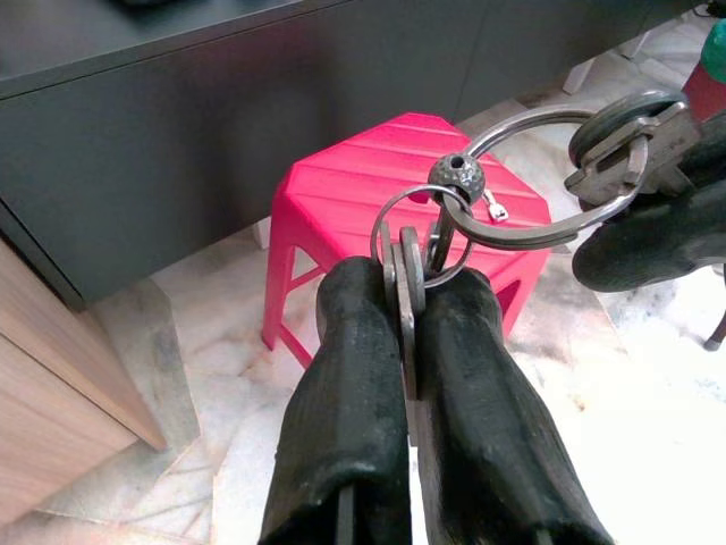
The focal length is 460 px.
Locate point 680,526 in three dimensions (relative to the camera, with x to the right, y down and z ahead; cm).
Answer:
(52.6, 43.0, 77.2)

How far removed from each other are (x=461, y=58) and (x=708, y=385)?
80.1 cm

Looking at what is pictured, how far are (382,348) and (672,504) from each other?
38.22 inches

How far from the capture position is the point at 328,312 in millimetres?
83

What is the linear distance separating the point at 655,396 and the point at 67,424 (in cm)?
98.0

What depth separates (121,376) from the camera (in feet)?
2.447

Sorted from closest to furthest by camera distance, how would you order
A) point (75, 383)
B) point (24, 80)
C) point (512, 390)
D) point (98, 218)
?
point (512, 390) → point (24, 80) → point (75, 383) → point (98, 218)

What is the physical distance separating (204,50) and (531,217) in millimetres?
414

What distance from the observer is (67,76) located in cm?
45.2

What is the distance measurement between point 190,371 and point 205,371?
0.030m

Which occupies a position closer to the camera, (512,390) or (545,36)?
(512,390)

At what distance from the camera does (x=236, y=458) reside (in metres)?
0.785

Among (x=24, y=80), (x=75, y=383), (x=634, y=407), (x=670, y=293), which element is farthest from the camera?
(x=670, y=293)

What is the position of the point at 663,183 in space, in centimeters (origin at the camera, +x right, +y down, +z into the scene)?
(6.2, -1.8, 9.6)

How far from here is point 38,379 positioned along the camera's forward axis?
45.4cm

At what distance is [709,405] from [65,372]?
3.528 ft

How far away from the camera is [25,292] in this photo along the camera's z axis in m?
0.503

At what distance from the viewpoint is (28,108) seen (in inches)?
17.53

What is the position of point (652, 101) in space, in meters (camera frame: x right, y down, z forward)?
(0.052, -0.031, 0.084)

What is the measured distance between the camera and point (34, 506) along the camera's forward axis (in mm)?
612

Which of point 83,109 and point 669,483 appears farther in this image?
point 669,483

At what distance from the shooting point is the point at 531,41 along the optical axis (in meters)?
0.915

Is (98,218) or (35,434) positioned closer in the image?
(35,434)
